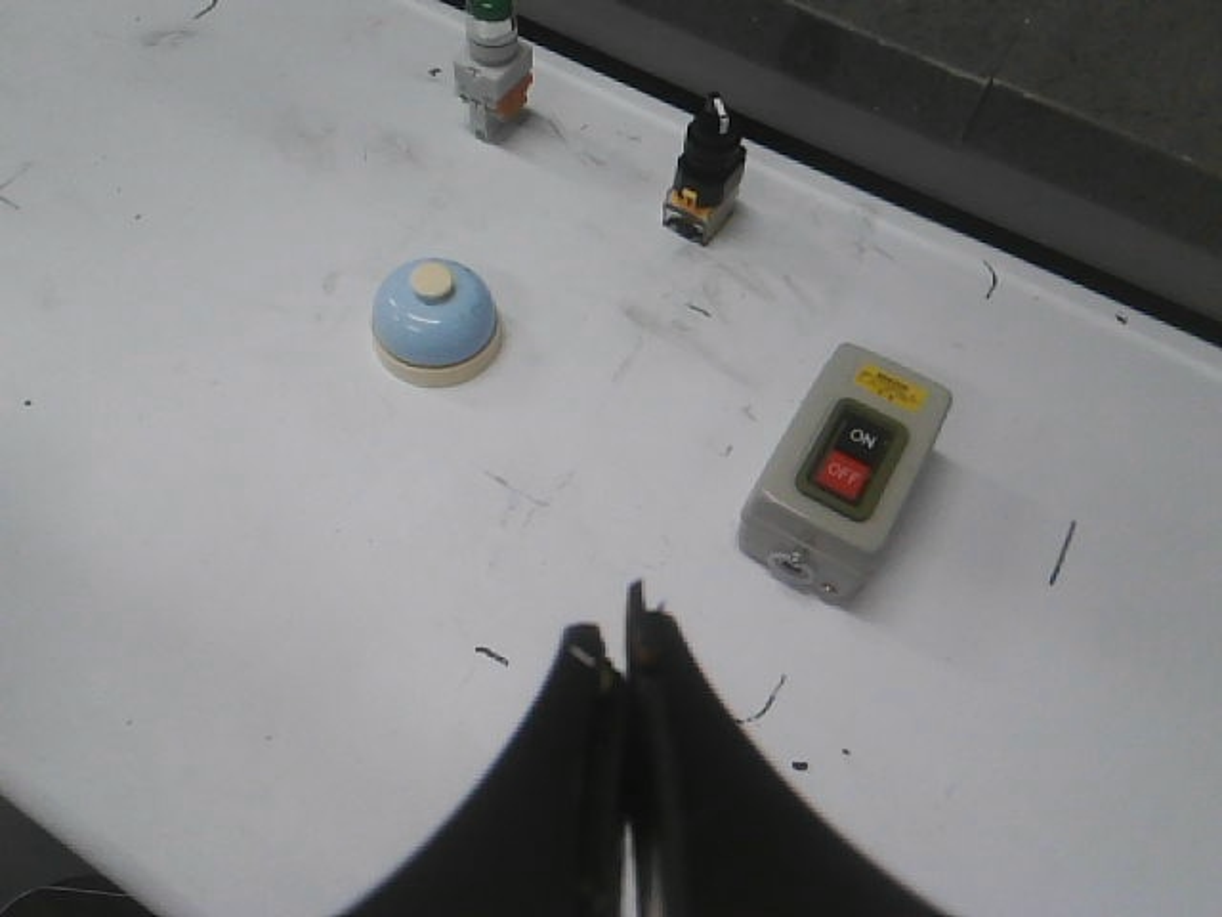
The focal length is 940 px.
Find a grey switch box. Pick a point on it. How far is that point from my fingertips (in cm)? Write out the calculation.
Where the fingertips would meet: at (629, 694), depth: about 11.7 cm
Grey switch box: at (829, 495), depth: about 37.5 cm
Ahead = object depth - fingertip depth = 37.5 - 11.7 = 25.8 cm
Right of the fingertips: about 8.6 cm
Down from the fingertips: about -0.8 cm
Straight-line distance = sqrt(ahead^2 + right^2 + down^2) = sqrt(25.8^2 + 8.6^2 + (-0.8)^2) = 27.2 cm
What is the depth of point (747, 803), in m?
0.074
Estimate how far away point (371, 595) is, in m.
0.395
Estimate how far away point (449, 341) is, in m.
0.434
